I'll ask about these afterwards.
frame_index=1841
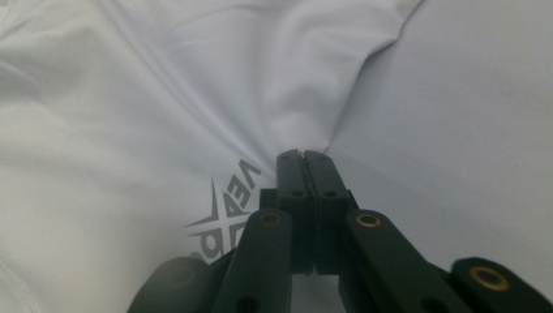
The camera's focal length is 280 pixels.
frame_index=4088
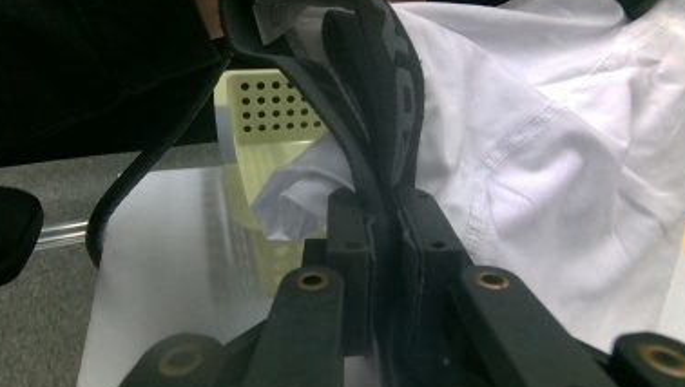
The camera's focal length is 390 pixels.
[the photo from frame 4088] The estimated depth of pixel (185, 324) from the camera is 26cm.
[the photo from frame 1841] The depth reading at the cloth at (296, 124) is 13cm.
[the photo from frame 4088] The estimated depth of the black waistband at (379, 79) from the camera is 10cm.
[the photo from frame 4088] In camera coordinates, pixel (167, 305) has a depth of 27cm.
